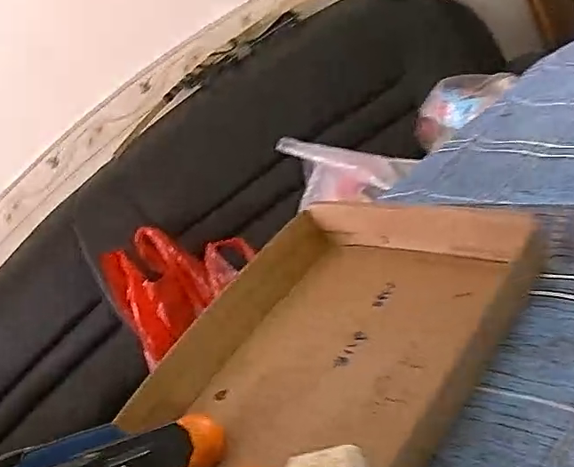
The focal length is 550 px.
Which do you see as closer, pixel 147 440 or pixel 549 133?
pixel 147 440

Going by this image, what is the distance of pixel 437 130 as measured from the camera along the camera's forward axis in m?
1.021

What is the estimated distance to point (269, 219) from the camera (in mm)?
1168

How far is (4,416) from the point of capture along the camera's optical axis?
1.175 meters

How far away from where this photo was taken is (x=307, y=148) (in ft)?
3.116

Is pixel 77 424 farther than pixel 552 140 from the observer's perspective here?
Yes

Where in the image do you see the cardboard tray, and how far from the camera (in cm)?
[439,241], 35.5 cm

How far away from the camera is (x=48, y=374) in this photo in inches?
46.14

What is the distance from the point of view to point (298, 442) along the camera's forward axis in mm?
289

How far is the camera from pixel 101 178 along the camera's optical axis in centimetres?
123.5

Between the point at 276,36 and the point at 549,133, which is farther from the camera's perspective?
the point at 276,36

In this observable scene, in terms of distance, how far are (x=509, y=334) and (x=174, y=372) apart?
9.05 inches

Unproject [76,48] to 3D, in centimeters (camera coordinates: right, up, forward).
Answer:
(-56.9, 48.8, 130.0)

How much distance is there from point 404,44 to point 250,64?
357 mm

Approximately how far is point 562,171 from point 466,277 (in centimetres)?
12.9

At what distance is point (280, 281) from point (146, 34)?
112.8 centimetres

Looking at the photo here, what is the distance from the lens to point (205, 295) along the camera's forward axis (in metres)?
1.096

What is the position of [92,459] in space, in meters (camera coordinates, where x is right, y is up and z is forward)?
(-0.066, -0.066, 0.158)
